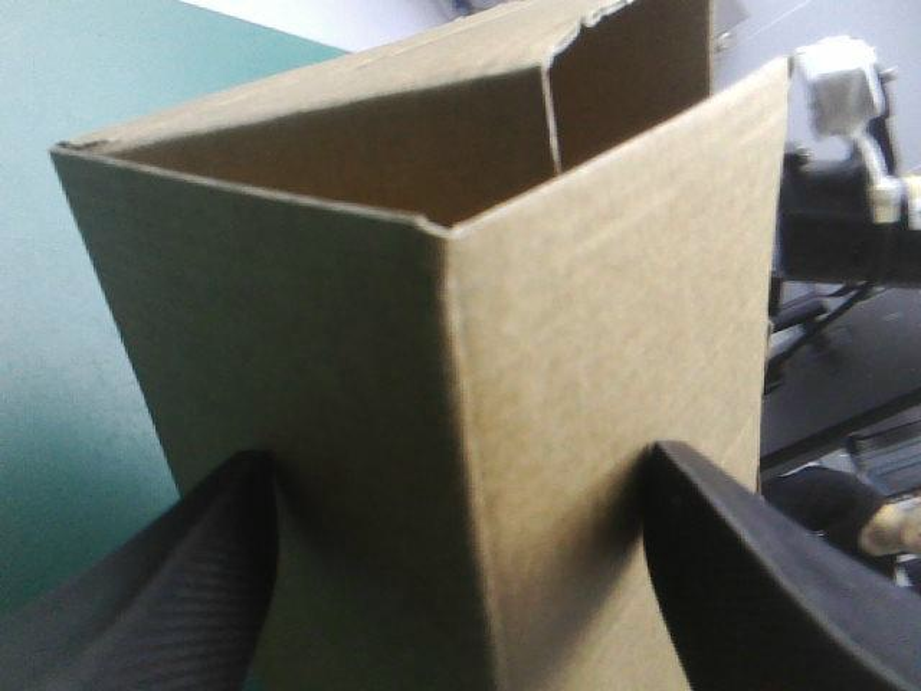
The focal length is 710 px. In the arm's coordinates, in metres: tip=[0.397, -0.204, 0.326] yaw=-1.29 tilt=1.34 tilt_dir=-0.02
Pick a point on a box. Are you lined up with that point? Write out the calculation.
Box: pixel (576, 362)
Where the gripper would land if lowered vertically: (463, 496)
Error right in the image: about -0.019 m (measured in the arm's xy plane; from this camera angle, the point appears right of the landing spot)
Error up in the image: about -0.004 m
Image right, in the arm's axes = (cos(yaw), sin(yaw)) = (cos(-1.29), sin(-1.29)) = (0.277, -0.961)
Image up, in the arm's axes = (-sin(yaw), cos(yaw)) = (0.961, 0.277)
Move = error right * image right + error up * image up = -0.019 * (0.277, -0.961) + (-0.004) * (0.961, 0.277) = (-0.009, 0.017) m
New position = tip + move = (0.397, -0.204) + (-0.009, 0.017) = (0.388, -0.187) m
Length of the move = sqrt((-0.009)^2 + 0.017^2) = 0.019 m
Lined up (within 0.02 m)? 0.019 < 0.02, so yes
